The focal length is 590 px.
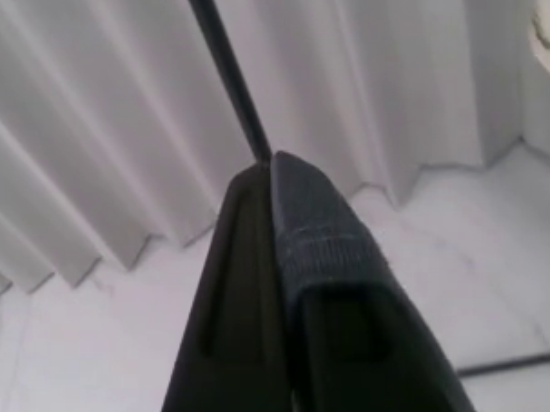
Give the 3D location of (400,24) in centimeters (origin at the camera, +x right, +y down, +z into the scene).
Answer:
(26.4, -38.9, 128.2)

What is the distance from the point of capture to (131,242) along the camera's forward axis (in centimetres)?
167.5

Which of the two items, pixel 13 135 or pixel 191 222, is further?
pixel 191 222

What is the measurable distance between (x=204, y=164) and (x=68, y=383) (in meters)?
0.672

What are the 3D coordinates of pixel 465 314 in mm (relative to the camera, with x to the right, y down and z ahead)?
(414, 239, 1342)

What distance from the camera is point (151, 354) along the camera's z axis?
1.485 metres

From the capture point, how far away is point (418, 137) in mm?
1528

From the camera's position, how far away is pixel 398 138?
1.486 metres

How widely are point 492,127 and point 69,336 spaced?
1.232 m

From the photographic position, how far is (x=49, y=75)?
1.249 m

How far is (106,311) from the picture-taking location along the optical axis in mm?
1611

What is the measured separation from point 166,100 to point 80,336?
705 mm

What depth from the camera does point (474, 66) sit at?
1.327m

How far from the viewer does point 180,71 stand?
1305 mm

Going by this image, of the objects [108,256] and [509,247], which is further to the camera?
[108,256]

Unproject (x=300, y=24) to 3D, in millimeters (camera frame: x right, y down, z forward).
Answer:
(51, -387, 1256)

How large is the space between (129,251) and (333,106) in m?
0.712

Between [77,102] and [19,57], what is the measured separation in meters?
0.157

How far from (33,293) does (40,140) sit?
0.588 metres

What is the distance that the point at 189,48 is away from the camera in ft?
4.154
